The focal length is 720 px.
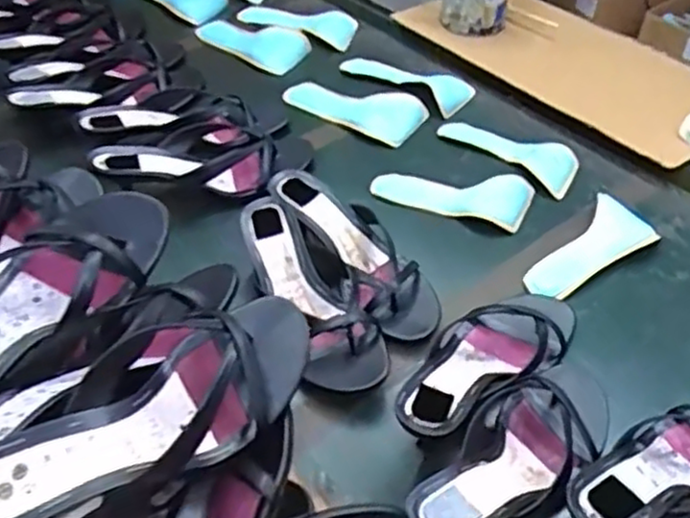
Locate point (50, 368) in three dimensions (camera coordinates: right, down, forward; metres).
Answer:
(-0.204, 0.076, 0.503)

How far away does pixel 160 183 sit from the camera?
83.1cm

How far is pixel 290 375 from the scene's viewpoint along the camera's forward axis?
1.610 ft

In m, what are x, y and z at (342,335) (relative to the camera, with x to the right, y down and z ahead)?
(-0.003, 0.073, 0.682)

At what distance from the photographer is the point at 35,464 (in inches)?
16.22

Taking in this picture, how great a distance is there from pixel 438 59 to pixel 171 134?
477 millimetres

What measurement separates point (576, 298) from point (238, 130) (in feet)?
1.51

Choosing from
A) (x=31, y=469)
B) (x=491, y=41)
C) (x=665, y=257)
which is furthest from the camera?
(x=491, y=41)

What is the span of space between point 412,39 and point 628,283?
24.14 inches

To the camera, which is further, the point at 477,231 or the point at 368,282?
the point at 477,231

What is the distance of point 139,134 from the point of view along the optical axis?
0.89 m

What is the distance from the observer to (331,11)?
125.3cm

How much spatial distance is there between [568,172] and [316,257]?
37.2 centimetres

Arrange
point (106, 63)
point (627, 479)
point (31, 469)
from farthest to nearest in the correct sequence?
point (106, 63) > point (627, 479) > point (31, 469)

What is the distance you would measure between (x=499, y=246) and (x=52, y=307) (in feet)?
1.56

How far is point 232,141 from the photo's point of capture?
3.020ft

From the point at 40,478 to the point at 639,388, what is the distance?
1.686 feet

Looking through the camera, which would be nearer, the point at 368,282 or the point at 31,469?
the point at 31,469

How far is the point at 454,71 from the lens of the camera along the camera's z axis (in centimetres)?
111.6

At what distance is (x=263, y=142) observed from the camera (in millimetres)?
874

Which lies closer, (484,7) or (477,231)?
(477,231)

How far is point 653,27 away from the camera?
101.23 inches

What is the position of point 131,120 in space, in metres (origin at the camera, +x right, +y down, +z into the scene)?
(-0.269, -0.175, 0.909)
